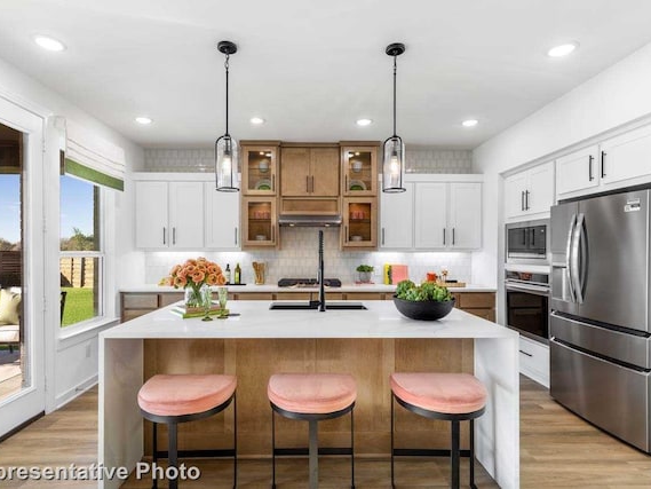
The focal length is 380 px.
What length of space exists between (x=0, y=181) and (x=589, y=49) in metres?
4.14

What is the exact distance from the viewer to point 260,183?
4.72 meters

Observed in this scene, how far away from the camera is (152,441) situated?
7.65 ft

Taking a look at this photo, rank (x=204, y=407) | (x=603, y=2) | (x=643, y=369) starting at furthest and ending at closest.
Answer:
1. (x=643, y=369)
2. (x=603, y=2)
3. (x=204, y=407)

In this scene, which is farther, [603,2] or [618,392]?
[618,392]

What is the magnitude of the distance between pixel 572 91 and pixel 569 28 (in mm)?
1040

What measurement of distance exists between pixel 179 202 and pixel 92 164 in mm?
1259

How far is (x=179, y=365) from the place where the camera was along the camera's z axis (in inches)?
91.8

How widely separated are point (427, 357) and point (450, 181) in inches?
120

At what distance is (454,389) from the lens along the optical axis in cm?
183

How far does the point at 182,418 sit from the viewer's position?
1.72 metres

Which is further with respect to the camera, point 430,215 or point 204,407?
point 430,215

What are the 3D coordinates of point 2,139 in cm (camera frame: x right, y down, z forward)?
(-230, -75, 267)

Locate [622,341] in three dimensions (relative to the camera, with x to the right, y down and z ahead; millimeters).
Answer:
(1985, 650, 2629)

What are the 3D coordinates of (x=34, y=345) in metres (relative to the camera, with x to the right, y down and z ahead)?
(-2.24, 0.78, 2.90)

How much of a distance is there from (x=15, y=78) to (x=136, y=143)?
2.03 metres

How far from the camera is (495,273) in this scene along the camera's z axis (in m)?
4.54

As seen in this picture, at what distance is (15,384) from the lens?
9.04 feet

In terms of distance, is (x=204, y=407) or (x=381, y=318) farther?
(x=381, y=318)

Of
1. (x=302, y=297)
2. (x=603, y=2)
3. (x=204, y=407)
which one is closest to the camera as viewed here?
(x=204, y=407)

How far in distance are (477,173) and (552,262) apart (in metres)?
2.03

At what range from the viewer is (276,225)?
471 cm

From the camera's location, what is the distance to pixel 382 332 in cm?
194
